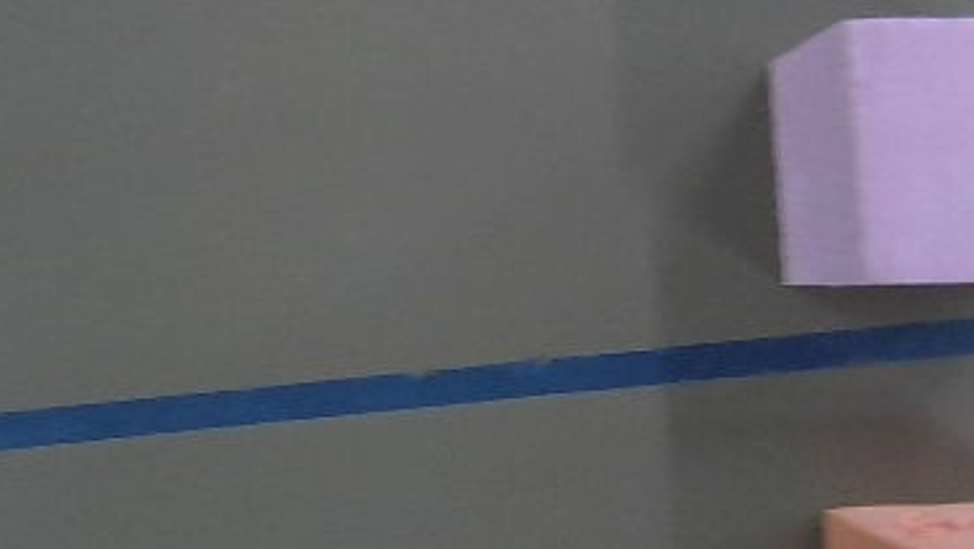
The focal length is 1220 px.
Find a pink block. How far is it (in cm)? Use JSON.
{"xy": [946, 149], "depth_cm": 28.7}
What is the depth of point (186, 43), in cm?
34.7
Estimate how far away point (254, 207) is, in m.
0.344
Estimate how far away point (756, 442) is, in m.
0.339
